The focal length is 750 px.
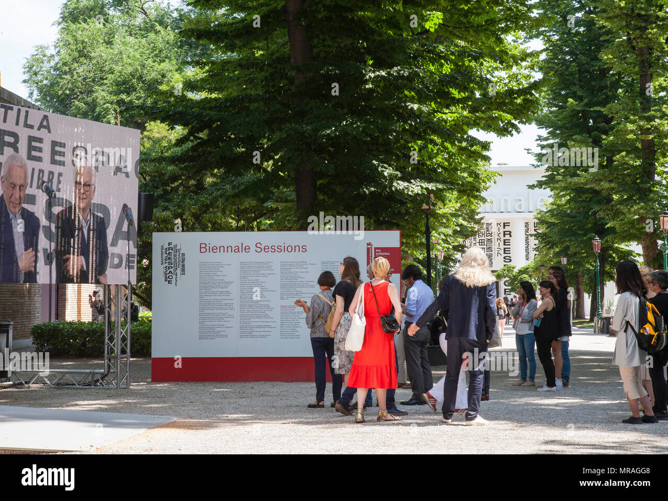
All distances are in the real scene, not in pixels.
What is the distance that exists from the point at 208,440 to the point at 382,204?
9.43 meters

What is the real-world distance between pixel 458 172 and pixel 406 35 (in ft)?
18.2

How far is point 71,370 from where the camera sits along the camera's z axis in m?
13.5

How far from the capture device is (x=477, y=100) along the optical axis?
1848 centimetres

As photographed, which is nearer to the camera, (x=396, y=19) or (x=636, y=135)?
(x=396, y=19)

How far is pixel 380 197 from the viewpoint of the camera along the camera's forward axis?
1639cm

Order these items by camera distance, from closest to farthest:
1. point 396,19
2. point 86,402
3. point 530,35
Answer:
point 86,402, point 396,19, point 530,35

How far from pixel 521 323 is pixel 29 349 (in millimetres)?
17576

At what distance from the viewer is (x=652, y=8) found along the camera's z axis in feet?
78.8

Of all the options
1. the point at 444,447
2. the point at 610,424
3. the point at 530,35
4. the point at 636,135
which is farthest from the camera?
the point at 530,35

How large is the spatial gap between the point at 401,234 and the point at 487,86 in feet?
16.8

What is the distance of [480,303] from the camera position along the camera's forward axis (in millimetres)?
8855

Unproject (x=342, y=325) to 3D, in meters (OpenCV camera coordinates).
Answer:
(0.11, 0.97, 9.75)

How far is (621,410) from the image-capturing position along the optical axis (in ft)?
33.5

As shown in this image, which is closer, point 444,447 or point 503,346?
point 444,447

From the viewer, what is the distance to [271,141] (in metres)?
17.8

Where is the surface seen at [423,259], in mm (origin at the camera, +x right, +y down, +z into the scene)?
(4518, 462, 37676)

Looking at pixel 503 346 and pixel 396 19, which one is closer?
pixel 396 19

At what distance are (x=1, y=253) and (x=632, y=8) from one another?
70.5ft

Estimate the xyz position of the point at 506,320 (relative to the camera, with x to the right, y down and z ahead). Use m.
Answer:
(14.22, 5.80, 61.43)

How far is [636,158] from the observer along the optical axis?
26.8 m

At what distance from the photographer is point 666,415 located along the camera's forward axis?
30.4 feet
